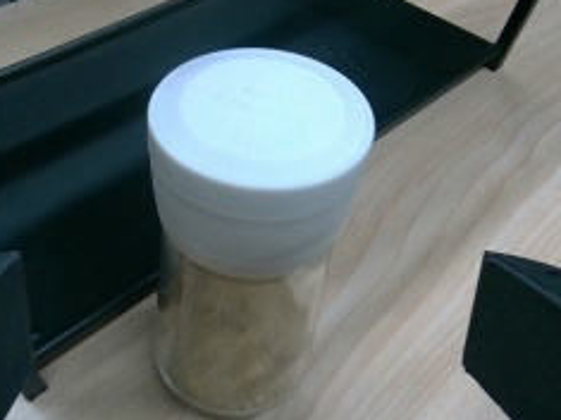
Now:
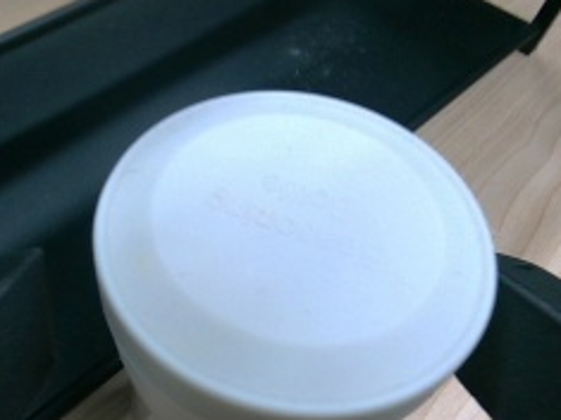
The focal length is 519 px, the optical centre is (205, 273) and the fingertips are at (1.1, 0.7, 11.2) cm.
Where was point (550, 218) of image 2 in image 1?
[503, 197]
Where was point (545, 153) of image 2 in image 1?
[503, 147]
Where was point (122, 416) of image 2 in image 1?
[147, 328]
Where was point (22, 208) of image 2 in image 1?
[70, 176]
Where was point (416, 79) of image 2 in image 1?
[394, 87]
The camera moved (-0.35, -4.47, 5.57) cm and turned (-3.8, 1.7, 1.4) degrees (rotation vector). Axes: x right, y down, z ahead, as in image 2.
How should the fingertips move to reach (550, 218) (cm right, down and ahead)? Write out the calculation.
In image 1: (503, 197)
Lens distortion: small
Corrected for the turn = (503, 197) rotated by (3.8, -1.7, -1.4) degrees = (484, 156)
Shift in x = 484 - 550 = -66 px
Pixels from centre = 484 - 205 = 279 px
Depth = (focal length * move right - pixels from centre * move ahead) / shift = (519 * (-0.35) - 279 * 5.57) / (-66) = (-181.65 - 1554.03) / (-66) = -1735.68 / (-66) = 26.3 cm
Right of the camera: about 17.7 cm
Down from the camera: about -2.8 cm
From the fingertips = (right, down, depth) - fingertips = (17.7, -2.8, 26.3) - (1.1, 0.7, 11.2) = (16.6, -3.5, 15.1) cm
Between the fingers? no
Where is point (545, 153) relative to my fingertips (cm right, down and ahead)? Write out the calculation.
In image 1: (503, 147)
Lens distortion: small
Corrected for the turn = (503, 147) rotated by (3.8, -1.7, -1.4) degrees = (485, 105)
Shift in x = 485 - 545 = -60 px
Pixels from centre = 485 - 205 = 280 px
Depth = (focal length * move right - pixels from centre * move ahead) / shift = (519 * (-0.35) - 280 * 5.57) / (-60) = (-181.65 - 1559.6) / (-60) = -1741.25 / (-60) = 29.0 cm
Right of the camera: about 19.2 cm
Down from the camera: about -6.8 cm
From the fingertips = (right, down, depth) - fingertips = (19.2, -6.8, 29.0) - (1.1, 0.7, 11.2) = (18.1, -7.5, 17.8) cm
Between the fingers? no
